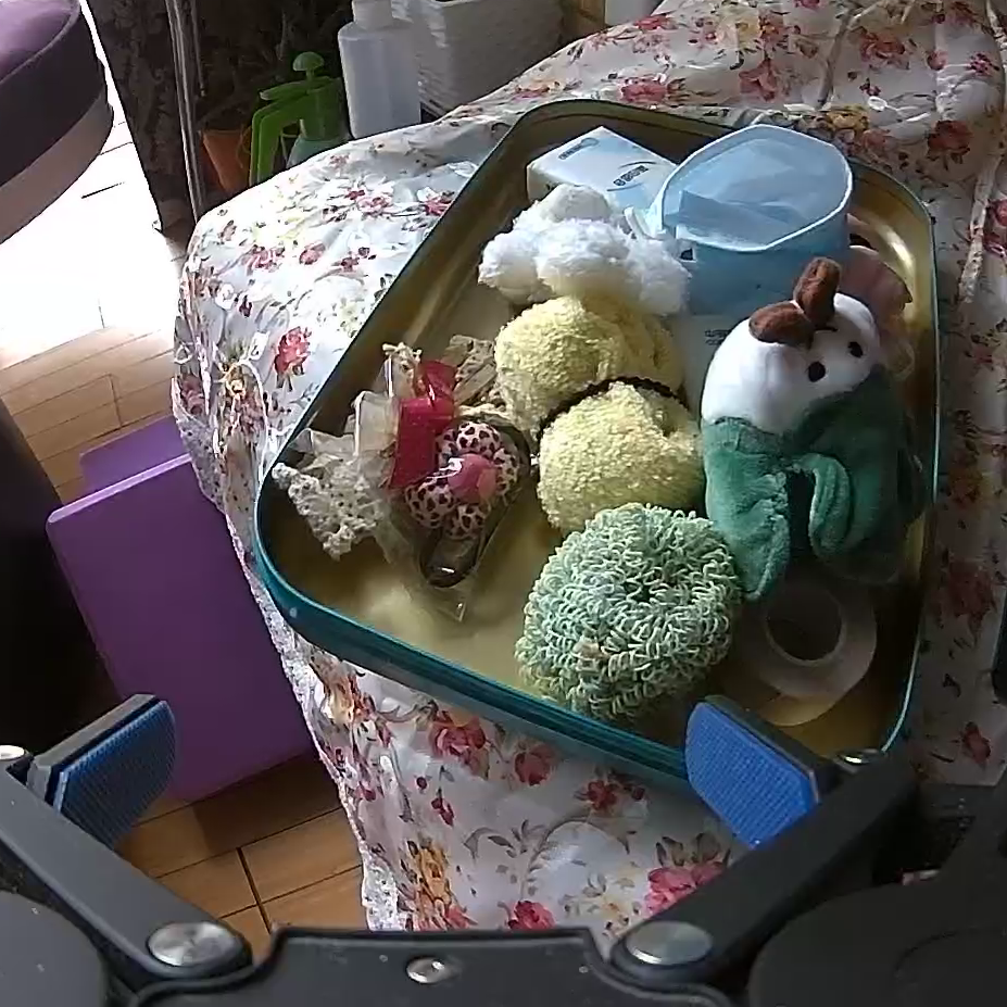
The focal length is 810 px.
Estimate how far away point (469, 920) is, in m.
0.24
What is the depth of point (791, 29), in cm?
34.8
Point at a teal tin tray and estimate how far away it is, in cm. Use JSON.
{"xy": [395, 607], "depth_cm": 24.7}
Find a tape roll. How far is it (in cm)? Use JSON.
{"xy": [819, 645], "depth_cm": 21.6}
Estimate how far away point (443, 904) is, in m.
0.26
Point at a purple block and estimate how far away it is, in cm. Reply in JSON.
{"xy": [167, 591], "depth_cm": 51.1}
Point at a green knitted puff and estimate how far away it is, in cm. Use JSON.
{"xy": [629, 613], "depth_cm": 19.0}
